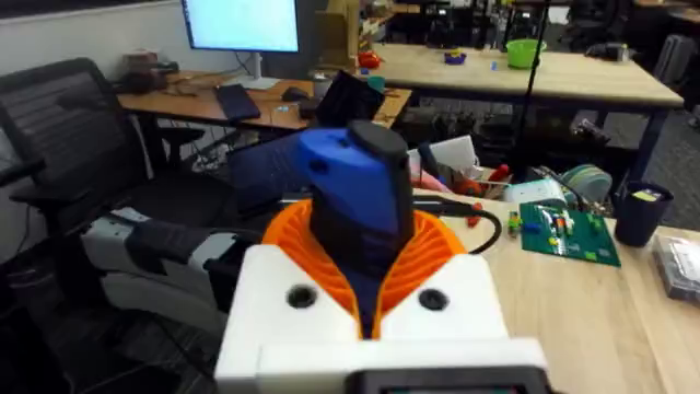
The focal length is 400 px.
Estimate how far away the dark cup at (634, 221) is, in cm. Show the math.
Real span ≈ 12.1 cm
Edge pixels: (624, 243), (654, 184)
Span in pixels = sqrt((654 - 624)^2 + (243 - 184)^2) = 66 px
Depth = focal length * real span / span in pixels = 400 * 12.1 / 66 = 73.3 cm
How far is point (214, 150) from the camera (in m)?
3.248
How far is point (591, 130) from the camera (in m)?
2.458
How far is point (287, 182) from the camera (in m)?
0.993
